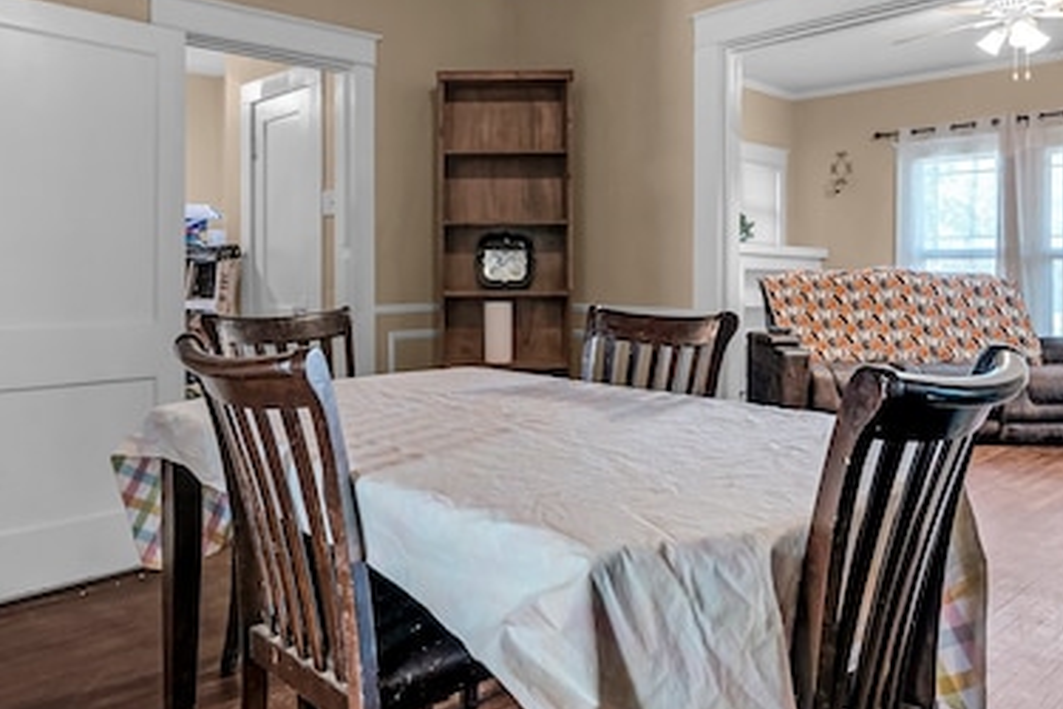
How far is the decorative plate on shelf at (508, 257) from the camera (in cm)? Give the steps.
Opposite edges: (475, 260), (534, 260)
True size ~ 27.1 cm
Size in pixels = 534 - 475 = 59 px
Focal length ~ 860 px
Distance from the camera = focal length * true size / size in pixels = 860 * 27.1 / 59 = 395.0 cm
